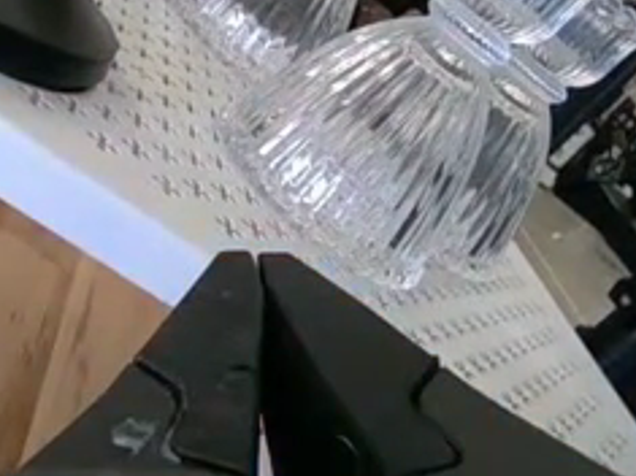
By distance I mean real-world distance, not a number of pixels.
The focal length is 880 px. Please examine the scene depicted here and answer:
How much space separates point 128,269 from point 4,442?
0.573ft

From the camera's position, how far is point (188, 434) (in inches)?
2.51

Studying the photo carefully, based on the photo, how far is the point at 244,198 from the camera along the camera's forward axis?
0.673 feet

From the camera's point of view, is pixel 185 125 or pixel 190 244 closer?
pixel 190 244

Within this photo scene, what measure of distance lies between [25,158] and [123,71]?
0.202 feet

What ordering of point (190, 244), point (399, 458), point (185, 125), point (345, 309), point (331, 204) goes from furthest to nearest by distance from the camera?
point (331, 204), point (185, 125), point (190, 244), point (345, 309), point (399, 458)

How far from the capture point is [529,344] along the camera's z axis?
0.882ft

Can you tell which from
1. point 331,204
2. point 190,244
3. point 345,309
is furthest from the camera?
point 331,204

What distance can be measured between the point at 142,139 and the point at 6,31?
4.0cm

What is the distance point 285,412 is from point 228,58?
0.218 meters

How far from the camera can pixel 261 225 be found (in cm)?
20.0

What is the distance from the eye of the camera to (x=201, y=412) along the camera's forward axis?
0.220 feet

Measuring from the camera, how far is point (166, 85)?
22.7cm

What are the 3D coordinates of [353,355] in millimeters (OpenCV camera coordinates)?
(3, 10, 78)

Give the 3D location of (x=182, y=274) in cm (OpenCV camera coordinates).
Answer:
(-2.7, 0.7, 17.3)

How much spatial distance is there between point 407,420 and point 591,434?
192 millimetres

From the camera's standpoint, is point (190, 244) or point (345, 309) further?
point (190, 244)

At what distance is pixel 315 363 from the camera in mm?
77

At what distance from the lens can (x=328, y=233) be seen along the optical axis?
8.93 inches

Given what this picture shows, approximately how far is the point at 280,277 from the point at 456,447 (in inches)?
1.39

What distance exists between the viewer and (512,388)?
0.755ft

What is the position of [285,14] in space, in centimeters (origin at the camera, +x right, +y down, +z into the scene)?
(-1.2, -8.3, 32.3)
